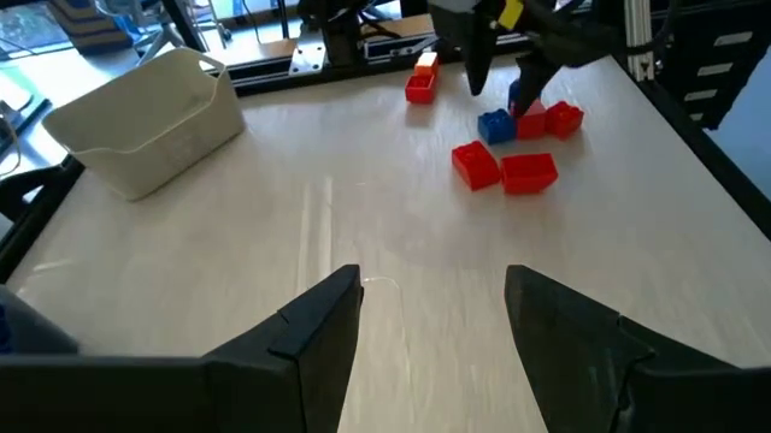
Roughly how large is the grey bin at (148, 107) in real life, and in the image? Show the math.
Real size ≈ 18.4 cm
Opposite edges: (81, 163), (231, 84)
Apparent size = sqrt((231 - 81)^2 + (163 - 84)^2) = 170 px
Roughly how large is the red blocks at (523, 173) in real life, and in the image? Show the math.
Real size ≈ 4.9 cm
Opposite edges: (501, 175), (557, 172)
Apparent size = sqrt((557 - 501)^2 + (175 - 172)^2) = 56 px
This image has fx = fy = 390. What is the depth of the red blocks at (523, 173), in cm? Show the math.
Distance from the camera = focal length * real size / apparent size = 390 * 4.9 / 56 = 34.1 cm
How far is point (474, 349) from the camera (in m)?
0.289
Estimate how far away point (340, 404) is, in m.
0.088
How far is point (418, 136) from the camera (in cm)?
45.8
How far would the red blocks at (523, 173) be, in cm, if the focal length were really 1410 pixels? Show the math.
Distance from the camera = focal length * real size / apparent size = 1410 * 4.9 / 56 = 123.4 cm
